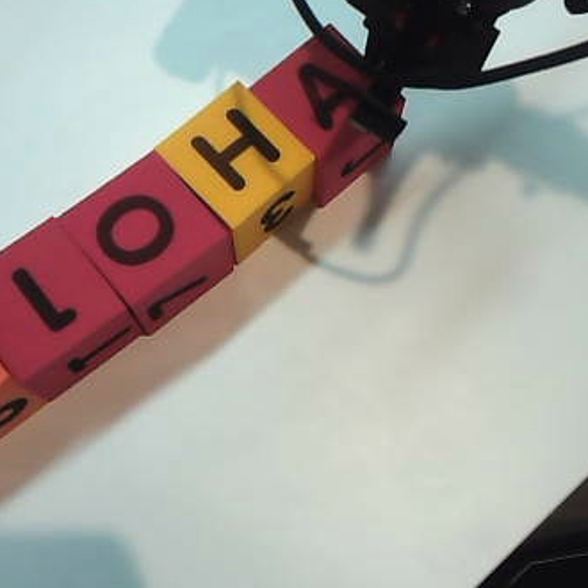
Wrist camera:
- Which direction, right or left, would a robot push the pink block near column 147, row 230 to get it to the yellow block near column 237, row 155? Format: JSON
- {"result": "right"}
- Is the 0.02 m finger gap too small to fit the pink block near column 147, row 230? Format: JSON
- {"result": true}
